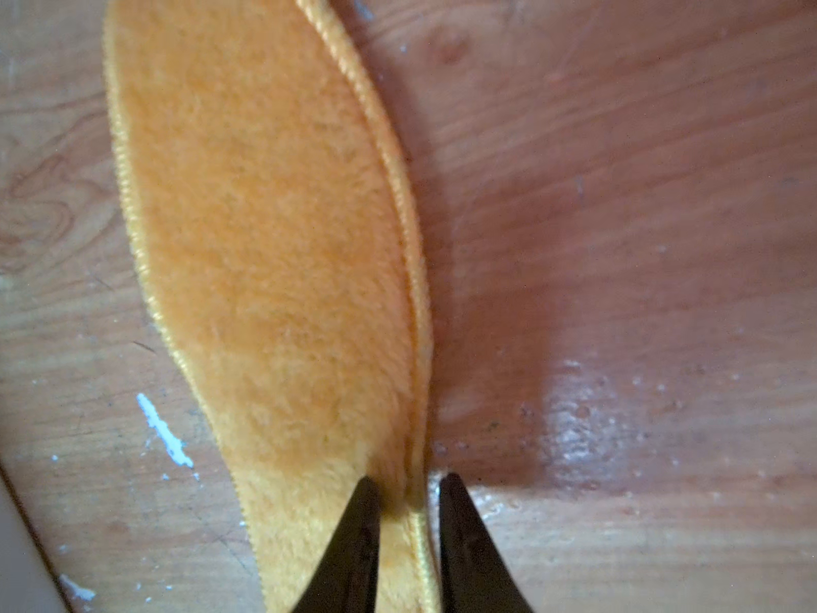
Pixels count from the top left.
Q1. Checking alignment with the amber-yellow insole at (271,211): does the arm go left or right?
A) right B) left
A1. B)

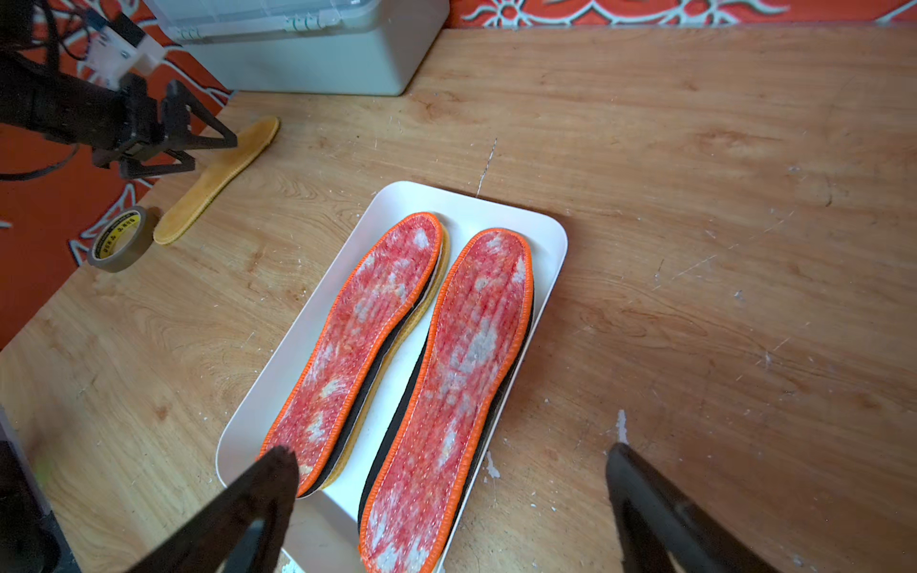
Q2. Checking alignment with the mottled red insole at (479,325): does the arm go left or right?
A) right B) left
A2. A)

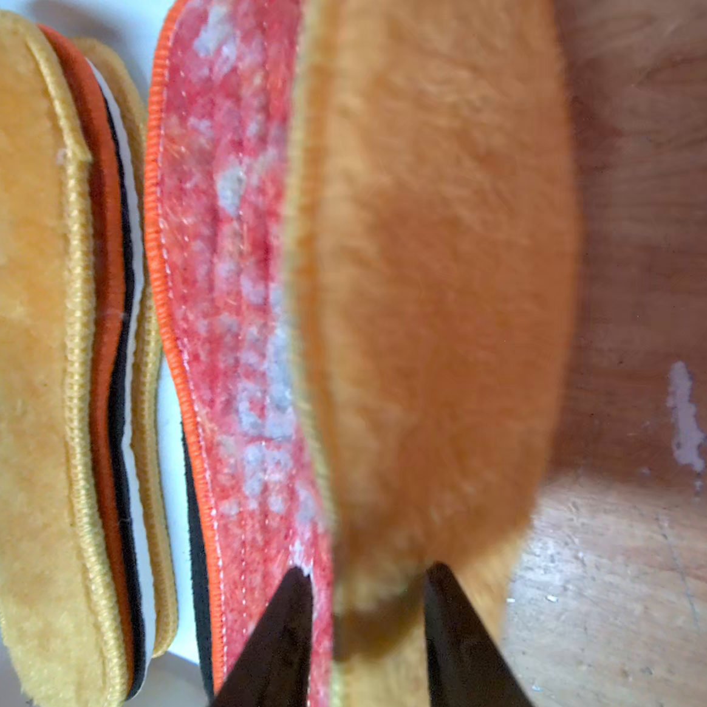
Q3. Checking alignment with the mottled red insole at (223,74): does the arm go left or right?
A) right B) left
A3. B)

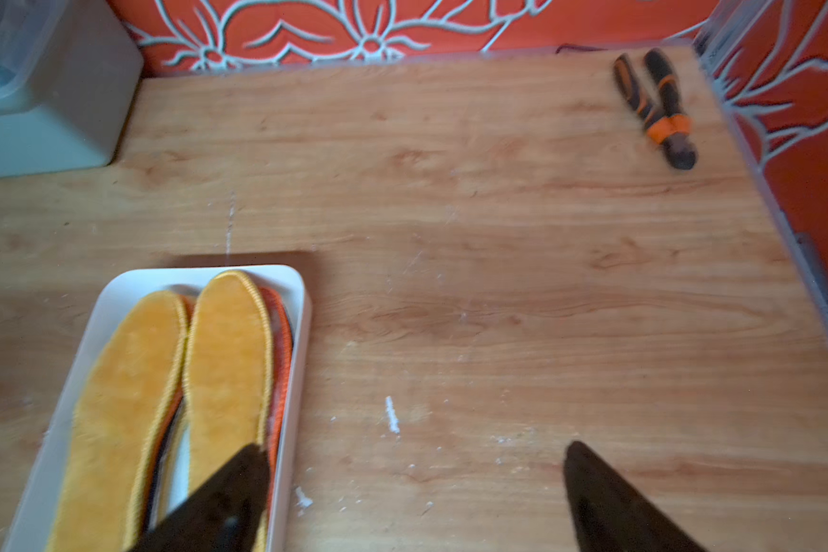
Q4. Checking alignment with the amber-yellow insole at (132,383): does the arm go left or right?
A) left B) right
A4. A)

